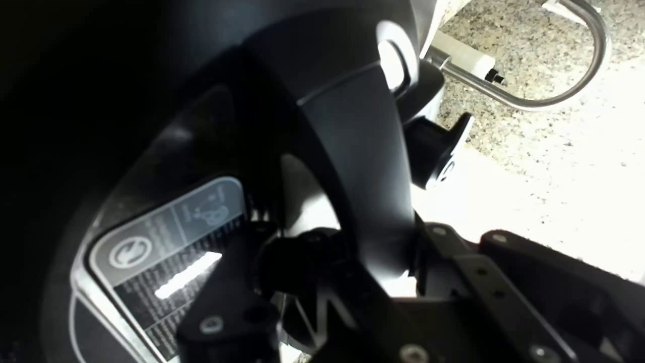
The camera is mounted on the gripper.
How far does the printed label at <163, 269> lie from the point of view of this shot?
13.8 centimeters
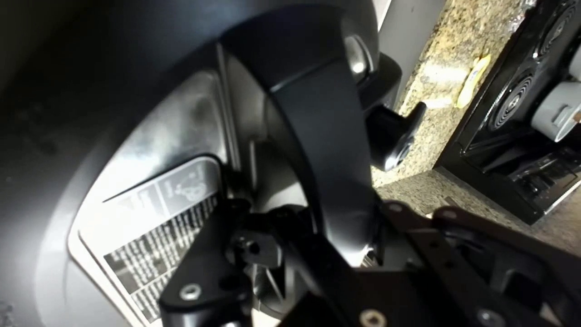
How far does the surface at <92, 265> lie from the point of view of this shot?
12.5 centimeters
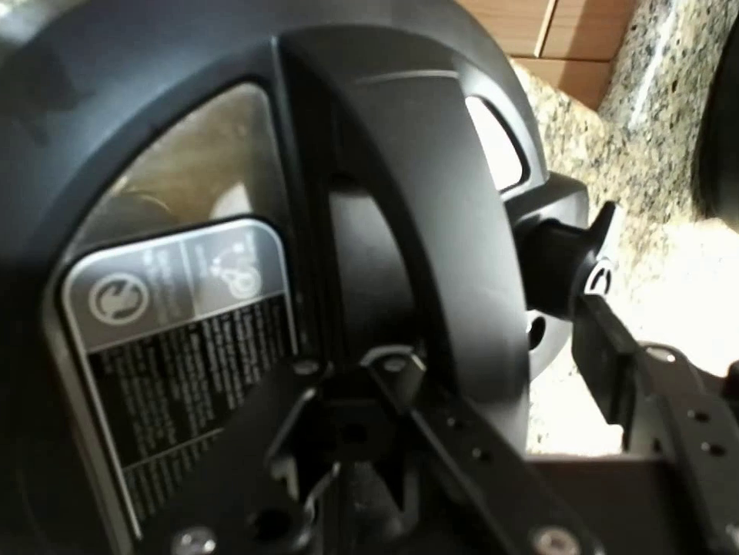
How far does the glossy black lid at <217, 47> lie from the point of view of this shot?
11.9 centimeters
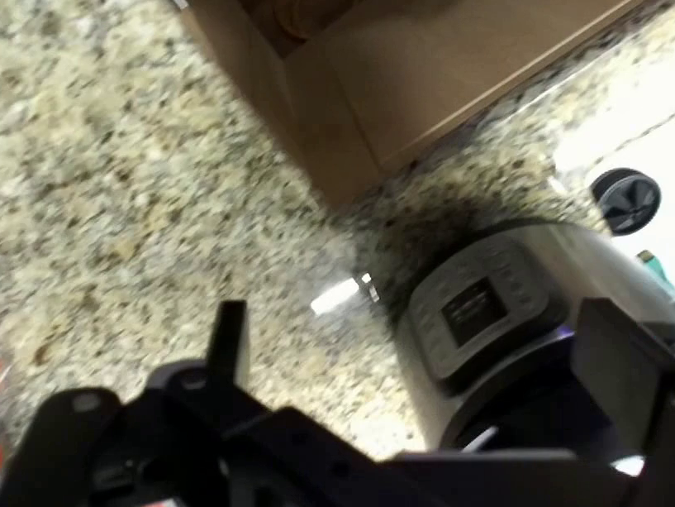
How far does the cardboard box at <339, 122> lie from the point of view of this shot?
77.1 centimeters
